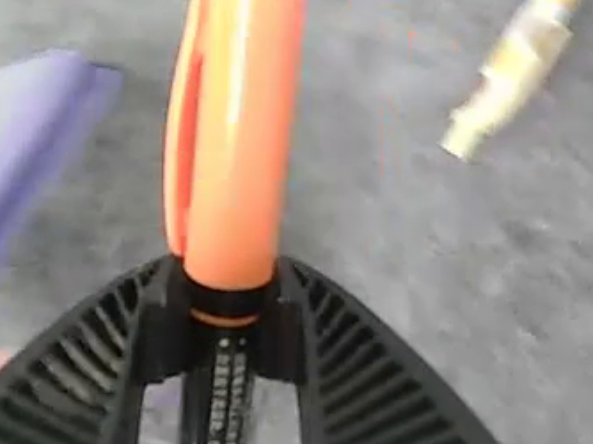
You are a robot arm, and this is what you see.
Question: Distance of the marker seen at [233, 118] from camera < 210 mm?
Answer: Yep.

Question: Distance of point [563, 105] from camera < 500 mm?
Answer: Yep.

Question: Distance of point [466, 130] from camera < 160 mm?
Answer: Nope.

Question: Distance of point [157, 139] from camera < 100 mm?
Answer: Nope.

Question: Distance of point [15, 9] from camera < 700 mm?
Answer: Yep.

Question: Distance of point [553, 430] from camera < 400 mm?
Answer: Yep.

